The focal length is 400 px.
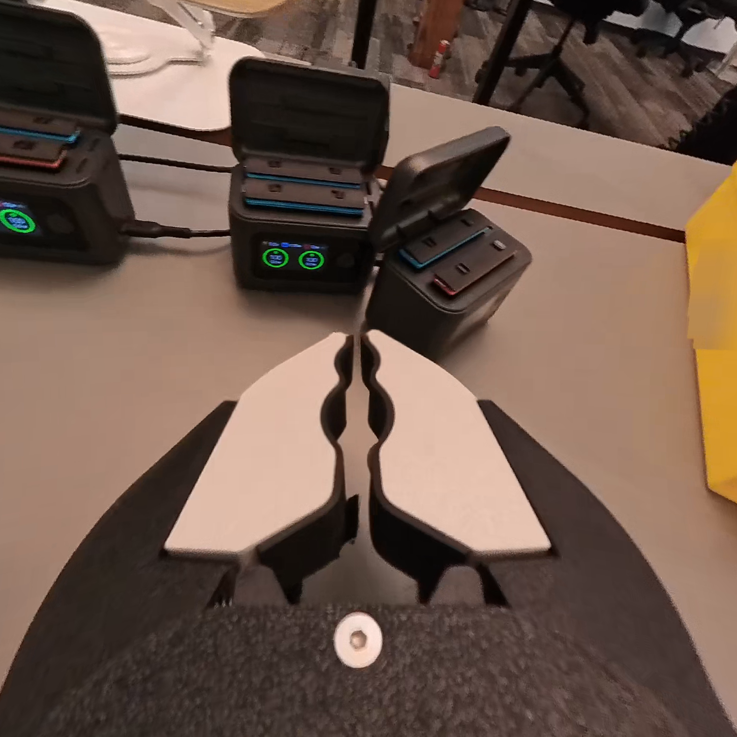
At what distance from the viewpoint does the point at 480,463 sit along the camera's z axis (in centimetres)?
8.0

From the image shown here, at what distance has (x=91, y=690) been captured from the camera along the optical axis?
4.5 cm

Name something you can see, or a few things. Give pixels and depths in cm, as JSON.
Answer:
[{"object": "grey table", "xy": [39, 376], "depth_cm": 16.7}]

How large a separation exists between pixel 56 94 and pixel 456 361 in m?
0.24

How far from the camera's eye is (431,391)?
9.9 centimetres

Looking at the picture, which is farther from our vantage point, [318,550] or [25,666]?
[318,550]

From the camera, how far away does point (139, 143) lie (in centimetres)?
26.5

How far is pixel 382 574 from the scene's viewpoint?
155 mm

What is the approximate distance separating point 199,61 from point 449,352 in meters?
0.34

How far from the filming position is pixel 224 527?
67 millimetres

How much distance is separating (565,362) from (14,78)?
0.31 m

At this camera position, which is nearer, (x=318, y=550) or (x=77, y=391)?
(x=318, y=550)

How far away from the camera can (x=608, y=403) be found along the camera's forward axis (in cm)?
22.7

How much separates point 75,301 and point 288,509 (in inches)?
7.33

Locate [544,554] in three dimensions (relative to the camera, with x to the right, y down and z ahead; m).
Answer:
(0.028, 0.030, 0.065)

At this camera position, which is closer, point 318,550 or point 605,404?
point 318,550

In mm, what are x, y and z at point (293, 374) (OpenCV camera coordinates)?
(-20, 1, 104)

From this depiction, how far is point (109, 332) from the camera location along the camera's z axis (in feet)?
0.61
